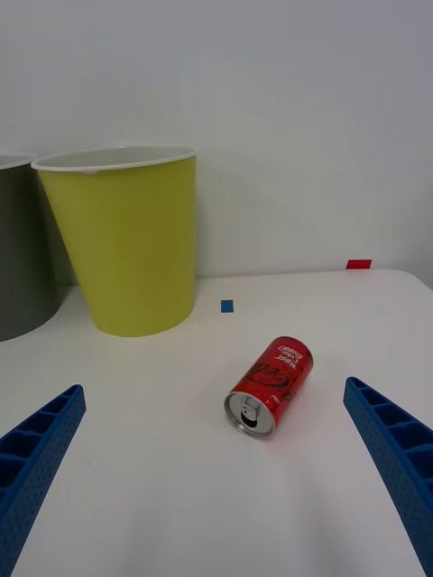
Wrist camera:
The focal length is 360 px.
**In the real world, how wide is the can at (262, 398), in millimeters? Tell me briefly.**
The width across the can at (262, 398) works out to 48 mm.

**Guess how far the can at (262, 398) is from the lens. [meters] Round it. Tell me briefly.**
The estimated depth of the can at (262, 398) from the camera is 0.31 m.

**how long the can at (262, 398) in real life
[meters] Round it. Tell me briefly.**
The longest measurement of the can at (262, 398) is around 0.11 m.

